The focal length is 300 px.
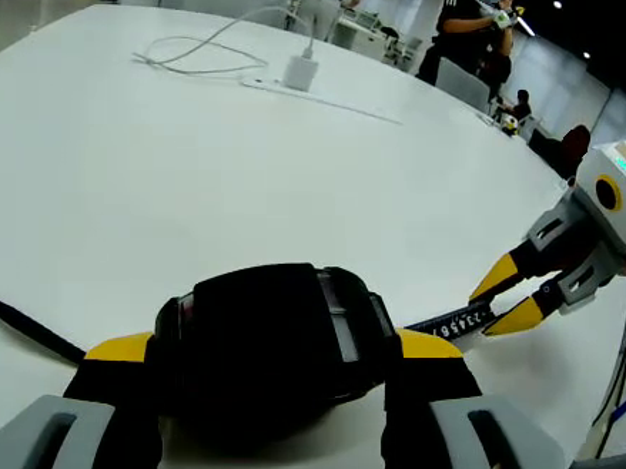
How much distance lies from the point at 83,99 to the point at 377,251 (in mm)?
338

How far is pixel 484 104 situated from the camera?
51.96 inches

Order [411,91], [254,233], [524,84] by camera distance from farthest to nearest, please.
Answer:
[524,84], [411,91], [254,233]

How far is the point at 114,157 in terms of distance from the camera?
201mm

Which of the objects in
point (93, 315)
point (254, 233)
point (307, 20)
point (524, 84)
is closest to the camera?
point (93, 315)

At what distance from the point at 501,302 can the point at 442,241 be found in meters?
0.094

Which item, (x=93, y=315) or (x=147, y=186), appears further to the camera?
(x=147, y=186)

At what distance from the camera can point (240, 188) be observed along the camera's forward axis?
0.234 metres

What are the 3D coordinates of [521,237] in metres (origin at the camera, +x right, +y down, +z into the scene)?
(0.330, 0.015, 0.396)

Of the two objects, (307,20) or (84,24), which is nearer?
(84,24)

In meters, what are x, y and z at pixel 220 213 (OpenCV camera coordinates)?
(-0.066, -0.015, 0.209)

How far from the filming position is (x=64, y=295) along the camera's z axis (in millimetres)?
121

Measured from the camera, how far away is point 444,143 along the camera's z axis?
548 millimetres

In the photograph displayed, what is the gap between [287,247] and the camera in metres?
0.212

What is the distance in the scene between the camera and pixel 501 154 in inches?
29.74

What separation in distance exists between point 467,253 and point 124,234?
0.316m

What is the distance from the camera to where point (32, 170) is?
15.3cm

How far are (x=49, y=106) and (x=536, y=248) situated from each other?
481mm

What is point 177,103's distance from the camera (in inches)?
11.33

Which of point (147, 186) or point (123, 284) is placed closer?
point (123, 284)

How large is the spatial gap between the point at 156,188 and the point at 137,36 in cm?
45.3

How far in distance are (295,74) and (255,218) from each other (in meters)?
0.298

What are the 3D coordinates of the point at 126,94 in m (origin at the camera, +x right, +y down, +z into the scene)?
(-0.208, -0.153, 0.264)
